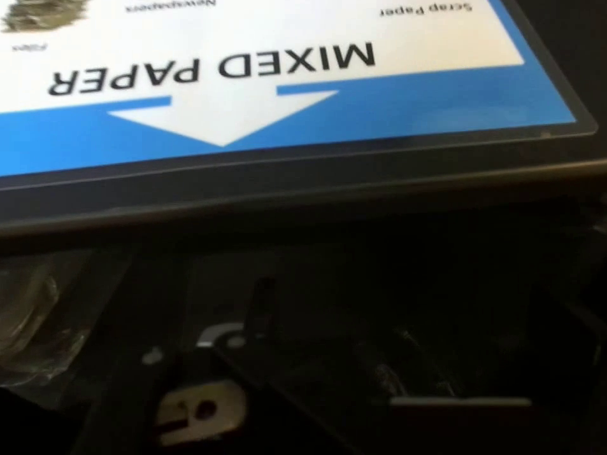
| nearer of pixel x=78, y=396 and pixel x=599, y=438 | pixel x=599, y=438 |
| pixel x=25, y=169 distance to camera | 7.2 in |
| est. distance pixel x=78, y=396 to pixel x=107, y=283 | 3.5 in |
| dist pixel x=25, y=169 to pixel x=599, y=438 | 7.7 in |
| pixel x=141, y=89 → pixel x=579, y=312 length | 7.4 in |
